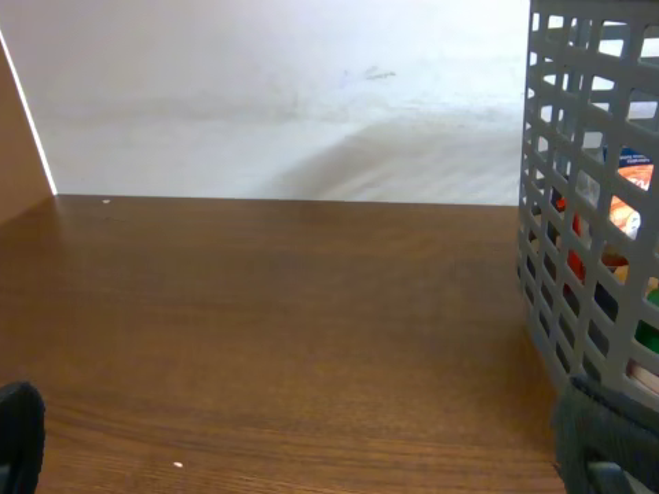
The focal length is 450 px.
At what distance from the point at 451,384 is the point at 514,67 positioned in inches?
15.35

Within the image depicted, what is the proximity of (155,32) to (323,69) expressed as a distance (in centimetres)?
22.7

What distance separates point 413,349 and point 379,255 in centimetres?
15.6

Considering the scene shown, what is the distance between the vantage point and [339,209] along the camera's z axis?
2.030 feet

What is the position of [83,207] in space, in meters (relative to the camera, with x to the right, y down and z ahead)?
(-0.371, -0.059, 0.664)

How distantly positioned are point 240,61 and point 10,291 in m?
0.382

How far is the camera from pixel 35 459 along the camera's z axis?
0.088m

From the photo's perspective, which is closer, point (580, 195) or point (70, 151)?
point (580, 195)

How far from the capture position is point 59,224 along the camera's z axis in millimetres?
618

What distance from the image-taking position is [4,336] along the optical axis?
1.320 ft

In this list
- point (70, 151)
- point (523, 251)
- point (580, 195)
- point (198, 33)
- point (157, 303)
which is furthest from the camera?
point (70, 151)

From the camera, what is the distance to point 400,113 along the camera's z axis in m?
0.572

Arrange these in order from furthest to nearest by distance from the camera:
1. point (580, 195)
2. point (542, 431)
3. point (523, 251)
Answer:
1. point (523, 251)
2. point (542, 431)
3. point (580, 195)

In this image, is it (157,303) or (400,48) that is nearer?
(157,303)

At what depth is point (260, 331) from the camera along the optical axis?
39.4 centimetres

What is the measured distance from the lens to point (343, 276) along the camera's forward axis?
0.469m

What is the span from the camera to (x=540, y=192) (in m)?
0.312

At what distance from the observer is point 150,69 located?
0.601 metres

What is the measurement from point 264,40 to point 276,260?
0.921 ft

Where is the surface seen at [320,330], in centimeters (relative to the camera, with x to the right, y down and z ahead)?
(-0.8, 7.3, 39.3)

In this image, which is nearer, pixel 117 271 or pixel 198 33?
pixel 117 271

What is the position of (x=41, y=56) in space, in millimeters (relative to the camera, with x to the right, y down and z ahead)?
(-407, -269, 621)

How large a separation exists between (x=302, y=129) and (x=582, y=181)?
41.8 cm
